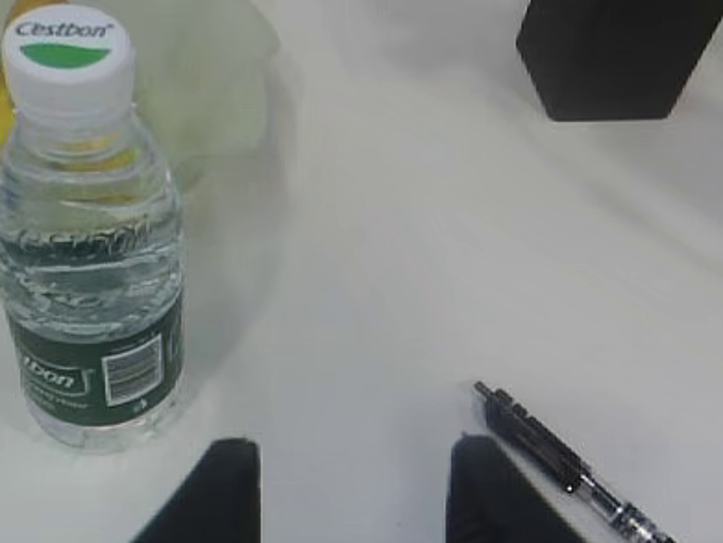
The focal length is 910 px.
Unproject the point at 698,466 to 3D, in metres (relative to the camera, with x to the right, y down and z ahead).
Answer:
(0.140, 0.081, 0.386)

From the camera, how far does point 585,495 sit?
14.41 inches

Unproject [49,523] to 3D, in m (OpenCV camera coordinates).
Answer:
(-0.113, 0.092, 0.329)

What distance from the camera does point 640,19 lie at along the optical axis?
463 mm

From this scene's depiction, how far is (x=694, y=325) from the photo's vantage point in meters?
0.434

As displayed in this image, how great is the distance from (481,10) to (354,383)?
29.2 cm

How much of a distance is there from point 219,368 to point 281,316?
3.9 centimetres

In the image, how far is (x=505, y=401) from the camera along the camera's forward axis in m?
0.380

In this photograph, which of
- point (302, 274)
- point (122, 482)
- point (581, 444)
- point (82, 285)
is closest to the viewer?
point (82, 285)

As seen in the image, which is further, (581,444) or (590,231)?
(590,231)

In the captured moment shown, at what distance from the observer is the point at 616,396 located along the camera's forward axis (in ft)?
1.320

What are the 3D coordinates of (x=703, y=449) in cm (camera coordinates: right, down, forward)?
(14.5, 7.5, 39.2)

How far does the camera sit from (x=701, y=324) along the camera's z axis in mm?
435

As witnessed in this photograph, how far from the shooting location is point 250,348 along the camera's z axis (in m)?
0.390

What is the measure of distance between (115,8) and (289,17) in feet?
0.357

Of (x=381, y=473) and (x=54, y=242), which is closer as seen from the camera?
(x=54, y=242)

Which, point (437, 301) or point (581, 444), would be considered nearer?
point (581, 444)

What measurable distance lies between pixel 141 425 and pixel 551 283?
0.206 meters

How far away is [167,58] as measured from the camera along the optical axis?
1.552ft

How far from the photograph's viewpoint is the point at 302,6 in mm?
548

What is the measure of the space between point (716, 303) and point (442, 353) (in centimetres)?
14.3

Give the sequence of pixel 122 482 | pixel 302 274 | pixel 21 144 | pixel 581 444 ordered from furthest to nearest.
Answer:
pixel 302 274
pixel 581 444
pixel 122 482
pixel 21 144

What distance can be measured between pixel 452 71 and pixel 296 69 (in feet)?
0.298
